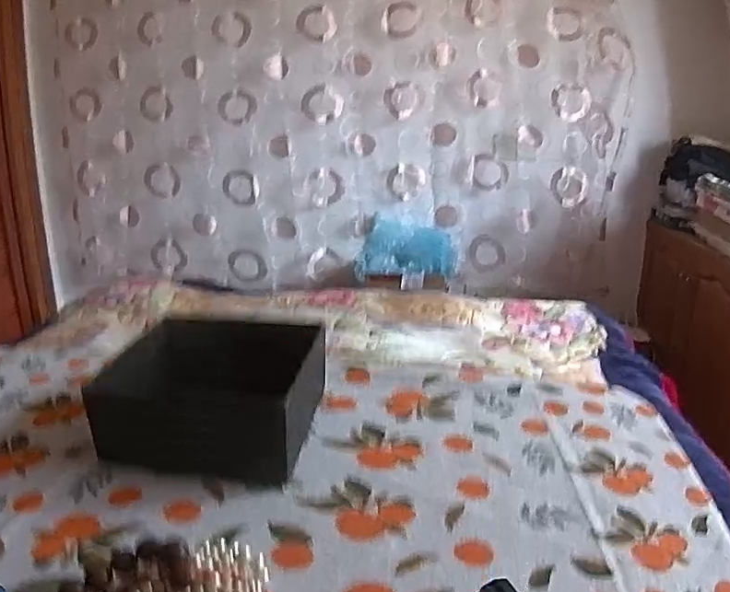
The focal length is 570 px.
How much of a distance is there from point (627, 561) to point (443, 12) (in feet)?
6.856

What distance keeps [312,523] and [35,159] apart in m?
2.391

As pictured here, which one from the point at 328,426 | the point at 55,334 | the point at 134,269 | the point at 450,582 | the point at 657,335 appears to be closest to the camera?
the point at 450,582

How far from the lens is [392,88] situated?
2062mm

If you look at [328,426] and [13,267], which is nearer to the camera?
[328,426]

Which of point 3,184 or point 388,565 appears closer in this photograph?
point 388,565

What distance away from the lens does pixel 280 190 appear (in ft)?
7.134

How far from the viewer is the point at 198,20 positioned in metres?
1.979

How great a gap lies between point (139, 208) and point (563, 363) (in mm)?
1741

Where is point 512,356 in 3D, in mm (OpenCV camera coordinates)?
(335, 124, 1257)

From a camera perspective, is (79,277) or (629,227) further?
(79,277)

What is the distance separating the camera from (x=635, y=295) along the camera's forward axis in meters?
2.185

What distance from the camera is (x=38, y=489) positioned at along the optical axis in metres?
0.291

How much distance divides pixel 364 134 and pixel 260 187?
45.0 cm

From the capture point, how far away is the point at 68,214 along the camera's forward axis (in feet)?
7.228

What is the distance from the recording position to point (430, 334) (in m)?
1.366

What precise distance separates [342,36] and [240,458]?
79.18 inches

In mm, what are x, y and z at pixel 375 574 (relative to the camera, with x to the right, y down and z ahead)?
(9, 131, 249)

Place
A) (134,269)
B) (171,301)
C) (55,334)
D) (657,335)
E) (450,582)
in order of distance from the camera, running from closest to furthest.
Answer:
(450,582) → (55,334) → (171,301) → (657,335) → (134,269)

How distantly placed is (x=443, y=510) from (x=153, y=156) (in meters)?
2.151

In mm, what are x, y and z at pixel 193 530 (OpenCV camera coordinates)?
(-89, 122, 269)

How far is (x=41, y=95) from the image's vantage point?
2.047 meters

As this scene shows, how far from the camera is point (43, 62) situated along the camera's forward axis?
200.2 centimetres
